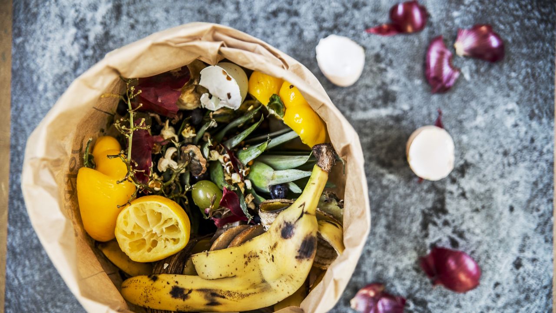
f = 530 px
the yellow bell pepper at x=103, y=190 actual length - 7.7 centimetres
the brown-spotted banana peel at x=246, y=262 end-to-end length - 17.5 centimetres
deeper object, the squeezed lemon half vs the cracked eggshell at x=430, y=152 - the cracked eggshell
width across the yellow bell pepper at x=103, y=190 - 4.1 centimetres
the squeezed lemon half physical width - 5.6 centimetres
